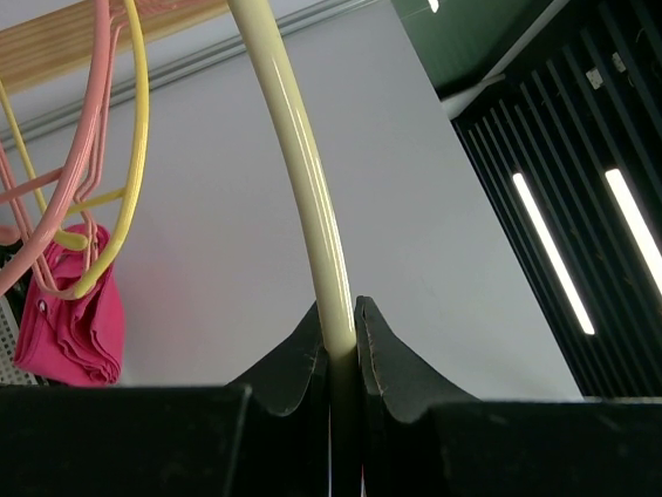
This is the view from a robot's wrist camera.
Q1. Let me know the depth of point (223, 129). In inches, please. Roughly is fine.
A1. 38 inches

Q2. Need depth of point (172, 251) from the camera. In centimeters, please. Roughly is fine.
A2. 95 centimeters

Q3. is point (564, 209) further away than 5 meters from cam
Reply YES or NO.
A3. NO

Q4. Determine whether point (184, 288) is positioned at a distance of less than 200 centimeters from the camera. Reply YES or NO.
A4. YES

